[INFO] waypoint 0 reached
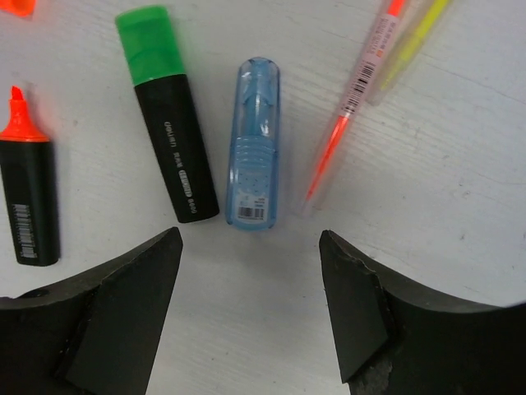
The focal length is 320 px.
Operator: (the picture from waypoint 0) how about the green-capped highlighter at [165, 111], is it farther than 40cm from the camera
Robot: no
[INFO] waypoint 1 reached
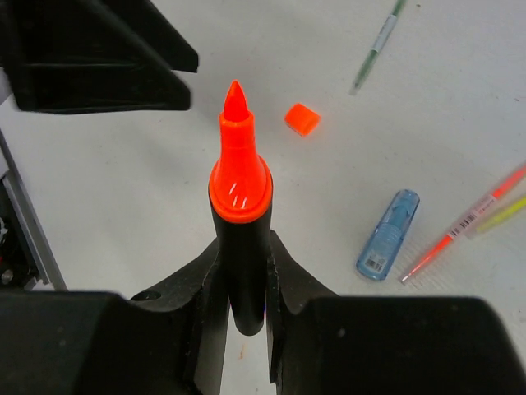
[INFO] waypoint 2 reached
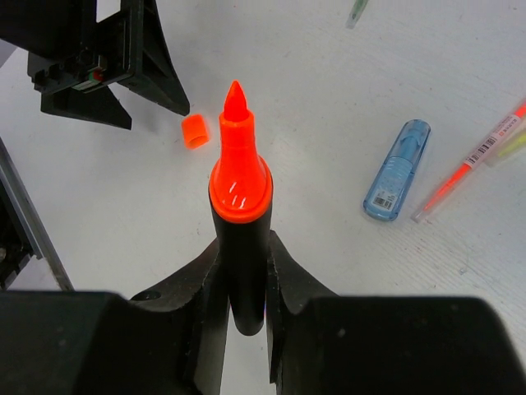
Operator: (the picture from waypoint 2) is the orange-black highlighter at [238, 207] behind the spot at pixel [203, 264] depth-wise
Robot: no
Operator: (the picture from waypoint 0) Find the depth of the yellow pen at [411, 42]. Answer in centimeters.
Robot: 14.9
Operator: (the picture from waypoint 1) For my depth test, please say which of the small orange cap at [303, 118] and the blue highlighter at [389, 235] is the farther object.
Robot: small orange cap
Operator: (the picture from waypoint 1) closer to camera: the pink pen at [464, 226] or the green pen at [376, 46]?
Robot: pink pen
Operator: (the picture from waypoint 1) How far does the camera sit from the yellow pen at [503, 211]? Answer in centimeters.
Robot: 26.0
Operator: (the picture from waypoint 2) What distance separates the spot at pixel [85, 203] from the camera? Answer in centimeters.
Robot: 39.5
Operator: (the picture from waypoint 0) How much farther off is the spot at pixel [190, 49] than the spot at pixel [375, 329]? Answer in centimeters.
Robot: 8.4
